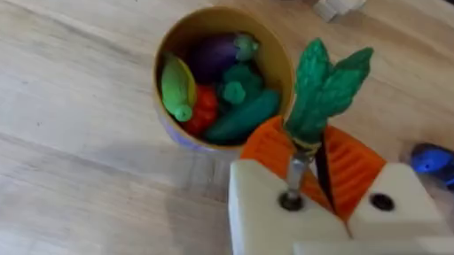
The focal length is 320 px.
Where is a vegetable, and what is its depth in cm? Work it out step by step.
Position in the image: (227, 49)
Opposite edges: (210, 37), (229, 66)
Apparent size = √((229 − 210)² + (66 − 37)²) = 35 px
Actual size ≈ 3.9 cm
Depth = focal length × actual size ÷ apparent size = 320 × 3.9 ÷ 35 = 35.7 cm
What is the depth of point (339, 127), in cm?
45.7
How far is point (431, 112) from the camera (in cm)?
50.6
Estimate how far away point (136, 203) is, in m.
0.362
